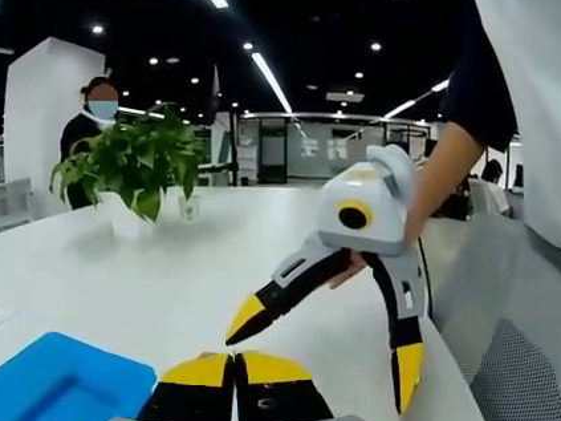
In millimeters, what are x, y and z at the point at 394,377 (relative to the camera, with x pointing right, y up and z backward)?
(87, -116, -163)

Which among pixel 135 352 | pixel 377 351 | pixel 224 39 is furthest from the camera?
pixel 224 39

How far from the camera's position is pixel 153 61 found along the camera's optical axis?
3.669m

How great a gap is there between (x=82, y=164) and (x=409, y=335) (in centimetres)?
67.9

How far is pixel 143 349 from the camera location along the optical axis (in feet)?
0.803

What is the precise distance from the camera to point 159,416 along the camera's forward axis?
5.3 cm

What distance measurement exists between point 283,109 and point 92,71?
3.810 metres

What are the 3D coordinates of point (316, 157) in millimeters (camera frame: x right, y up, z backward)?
(752, 1087, -5679)

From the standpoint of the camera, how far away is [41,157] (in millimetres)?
2083

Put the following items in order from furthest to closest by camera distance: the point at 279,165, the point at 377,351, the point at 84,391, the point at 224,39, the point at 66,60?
the point at 279,165 > the point at 224,39 > the point at 66,60 > the point at 377,351 > the point at 84,391

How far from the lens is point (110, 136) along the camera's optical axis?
1.855 ft

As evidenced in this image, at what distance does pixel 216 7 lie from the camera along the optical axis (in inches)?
87.31

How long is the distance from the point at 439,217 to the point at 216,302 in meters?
5.621

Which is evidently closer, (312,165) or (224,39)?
(224,39)

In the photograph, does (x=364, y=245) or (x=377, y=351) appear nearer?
(x=364, y=245)

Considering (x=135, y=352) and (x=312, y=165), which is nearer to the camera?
(x=135, y=352)

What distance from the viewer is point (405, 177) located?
8.09 inches

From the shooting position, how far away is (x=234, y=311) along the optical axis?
1.137 ft

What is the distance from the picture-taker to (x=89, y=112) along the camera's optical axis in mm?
1171

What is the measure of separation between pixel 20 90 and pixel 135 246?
3.379 metres

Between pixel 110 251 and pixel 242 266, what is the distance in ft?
0.997

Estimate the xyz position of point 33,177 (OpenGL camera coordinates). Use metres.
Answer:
(-2.575, 0.408, -2.101)

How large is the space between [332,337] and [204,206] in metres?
0.898
